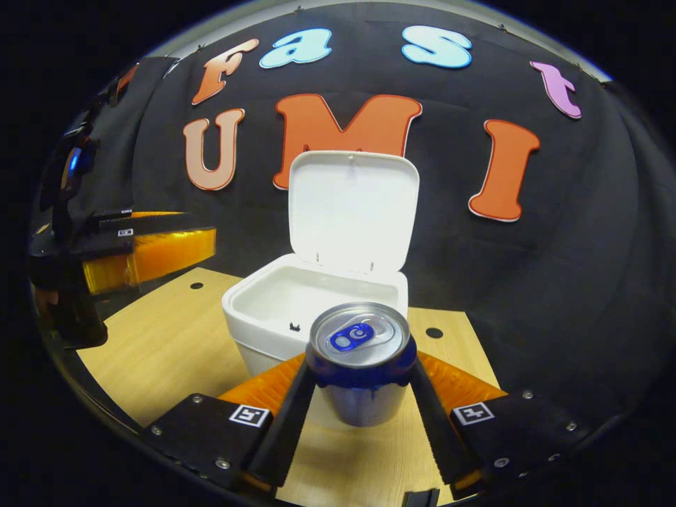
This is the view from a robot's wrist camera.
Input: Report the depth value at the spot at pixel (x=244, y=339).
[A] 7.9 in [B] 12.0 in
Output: [A] 7.9 in
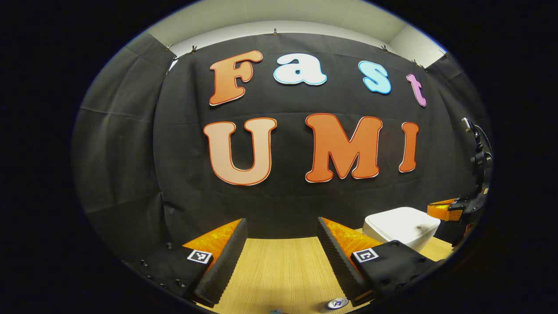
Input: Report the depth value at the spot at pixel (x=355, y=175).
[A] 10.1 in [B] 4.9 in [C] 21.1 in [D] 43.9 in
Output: [C] 21.1 in
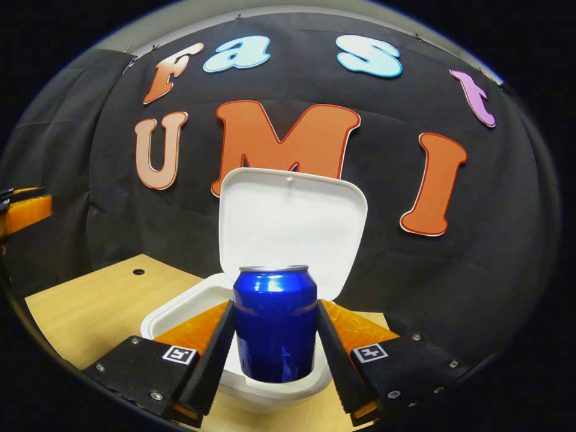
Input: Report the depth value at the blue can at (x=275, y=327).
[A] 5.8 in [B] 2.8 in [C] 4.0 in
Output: [C] 4.0 in
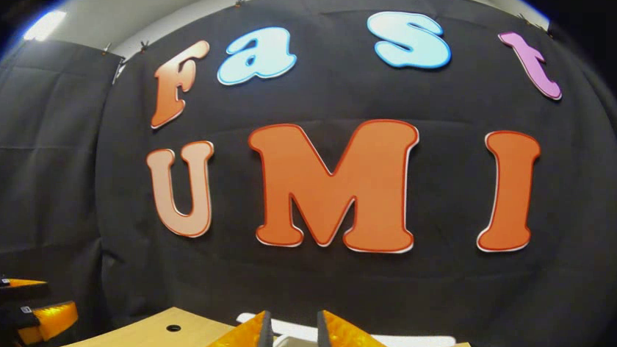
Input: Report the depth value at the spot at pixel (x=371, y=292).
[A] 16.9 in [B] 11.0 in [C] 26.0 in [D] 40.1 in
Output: [A] 16.9 in
